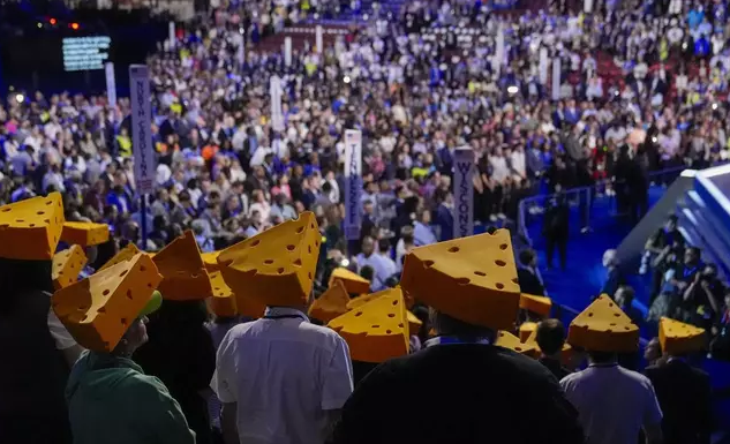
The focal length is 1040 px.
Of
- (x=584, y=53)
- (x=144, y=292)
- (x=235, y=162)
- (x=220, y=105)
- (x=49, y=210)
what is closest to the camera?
(x=144, y=292)

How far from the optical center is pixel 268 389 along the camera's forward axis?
3.41 m

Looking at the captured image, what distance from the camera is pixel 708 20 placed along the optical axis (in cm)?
2562

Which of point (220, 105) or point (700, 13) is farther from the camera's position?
point (700, 13)

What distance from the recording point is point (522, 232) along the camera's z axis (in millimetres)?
14210

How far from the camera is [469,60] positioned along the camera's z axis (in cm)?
2589

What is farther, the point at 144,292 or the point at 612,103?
the point at 612,103

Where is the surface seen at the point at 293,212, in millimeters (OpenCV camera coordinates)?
(-873, -113, 12704)

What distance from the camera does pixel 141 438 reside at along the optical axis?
2.91 m

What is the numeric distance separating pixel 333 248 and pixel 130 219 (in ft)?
7.70

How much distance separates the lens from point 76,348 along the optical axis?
3669 mm

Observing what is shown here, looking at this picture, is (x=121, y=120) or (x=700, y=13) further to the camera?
(x=700, y=13)

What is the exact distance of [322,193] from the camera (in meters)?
13.7

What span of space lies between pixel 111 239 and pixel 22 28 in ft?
61.3

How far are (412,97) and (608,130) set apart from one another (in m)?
5.53

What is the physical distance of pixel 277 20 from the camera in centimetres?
3086

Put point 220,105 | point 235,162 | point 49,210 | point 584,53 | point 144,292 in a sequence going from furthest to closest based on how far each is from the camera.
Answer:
point 584,53 → point 220,105 → point 235,162 → point 49,210 → point 144,292

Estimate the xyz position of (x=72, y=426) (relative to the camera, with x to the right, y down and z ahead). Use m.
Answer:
(-0.85, 0.59, 3.01)

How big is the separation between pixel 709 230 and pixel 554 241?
2361mm

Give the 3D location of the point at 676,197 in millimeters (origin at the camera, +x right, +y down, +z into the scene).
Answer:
(3710, -289, 12396)

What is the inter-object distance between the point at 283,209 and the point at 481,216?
11.4ft

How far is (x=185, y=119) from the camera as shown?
61.0 feet

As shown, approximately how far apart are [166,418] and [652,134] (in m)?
16.1
